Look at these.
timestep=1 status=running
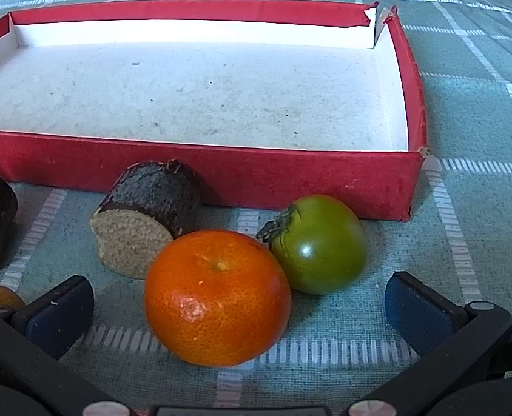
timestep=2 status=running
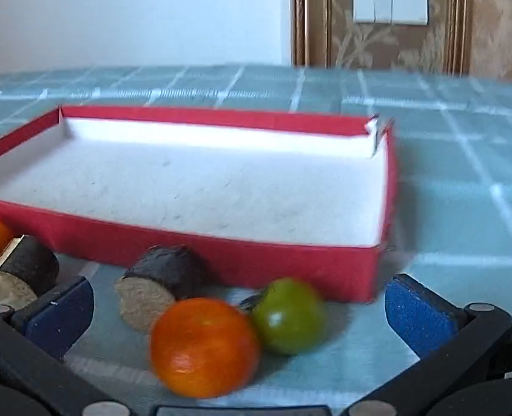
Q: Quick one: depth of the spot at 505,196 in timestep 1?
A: 19.8 centimeters
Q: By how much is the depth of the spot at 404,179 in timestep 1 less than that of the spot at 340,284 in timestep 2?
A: 5.3 centimeters
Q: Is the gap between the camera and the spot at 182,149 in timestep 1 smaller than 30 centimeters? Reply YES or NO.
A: YES
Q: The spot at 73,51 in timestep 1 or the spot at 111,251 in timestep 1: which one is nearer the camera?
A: the spot at 111,251 in timestep 1
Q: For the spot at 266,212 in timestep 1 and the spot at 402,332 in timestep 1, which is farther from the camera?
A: the spot at 266,212 in timestep 1
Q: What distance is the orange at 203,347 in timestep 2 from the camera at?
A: 16.4 centimeters
